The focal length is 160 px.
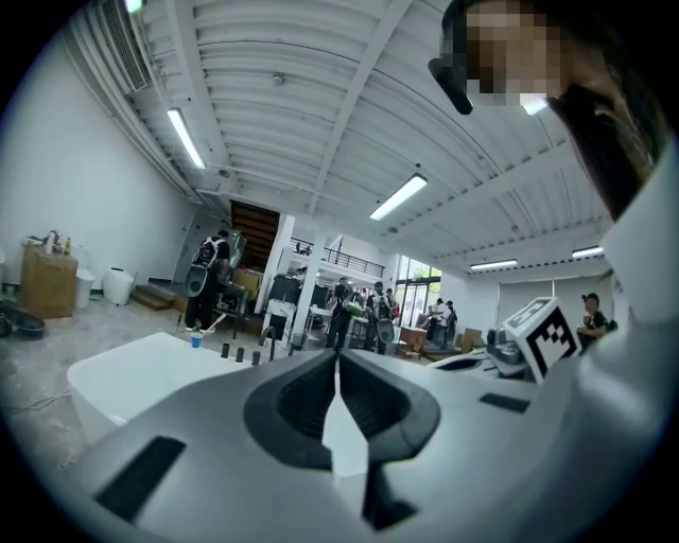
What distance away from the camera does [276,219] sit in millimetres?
3758

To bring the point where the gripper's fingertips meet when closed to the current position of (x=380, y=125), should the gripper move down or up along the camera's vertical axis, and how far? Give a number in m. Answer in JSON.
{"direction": "up", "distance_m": 1.584}

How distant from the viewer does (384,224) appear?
335.7 centimetres

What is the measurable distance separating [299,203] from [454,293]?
5673 millimetres

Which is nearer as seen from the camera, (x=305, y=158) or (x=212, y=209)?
(x=305, y=158)

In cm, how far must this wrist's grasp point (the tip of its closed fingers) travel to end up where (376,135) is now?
209.6

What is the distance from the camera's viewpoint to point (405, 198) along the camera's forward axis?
1.937 metres

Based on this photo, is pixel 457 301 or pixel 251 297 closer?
pixel 251 297

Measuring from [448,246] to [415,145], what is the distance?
2.888 metres

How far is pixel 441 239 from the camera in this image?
10.656 feet

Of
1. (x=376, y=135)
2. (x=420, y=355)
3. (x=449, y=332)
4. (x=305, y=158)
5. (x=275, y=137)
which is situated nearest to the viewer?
(x=376, y=135)

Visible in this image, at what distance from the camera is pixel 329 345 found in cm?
261.7

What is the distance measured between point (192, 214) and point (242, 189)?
2.080 metres

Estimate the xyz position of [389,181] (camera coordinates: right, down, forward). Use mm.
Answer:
(765, -1311, 2116)

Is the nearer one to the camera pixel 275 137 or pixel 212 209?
pixel 275 137

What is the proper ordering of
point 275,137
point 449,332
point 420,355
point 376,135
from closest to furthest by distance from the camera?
point 376,135, point 275,137, point 420,355, point 449,332

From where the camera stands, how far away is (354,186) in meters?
2.397

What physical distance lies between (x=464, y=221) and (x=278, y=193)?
12.048ft

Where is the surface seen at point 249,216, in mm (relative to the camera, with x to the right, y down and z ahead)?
(-2231, -1368, 3644)

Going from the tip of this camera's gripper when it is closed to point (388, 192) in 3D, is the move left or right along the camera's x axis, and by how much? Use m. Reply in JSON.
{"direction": "right", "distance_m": 0.808}

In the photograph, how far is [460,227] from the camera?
2609 millimetres

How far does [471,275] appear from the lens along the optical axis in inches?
177.52

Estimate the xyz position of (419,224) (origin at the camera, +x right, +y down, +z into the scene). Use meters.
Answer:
(1.506, -0.858, 2.701)

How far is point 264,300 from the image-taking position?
3.308 metres

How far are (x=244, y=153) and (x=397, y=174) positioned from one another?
2350 millimetres

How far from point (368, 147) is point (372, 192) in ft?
2.802

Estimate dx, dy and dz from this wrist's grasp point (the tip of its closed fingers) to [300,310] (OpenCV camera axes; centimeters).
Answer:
(-74.2, 73.0, 295.1)
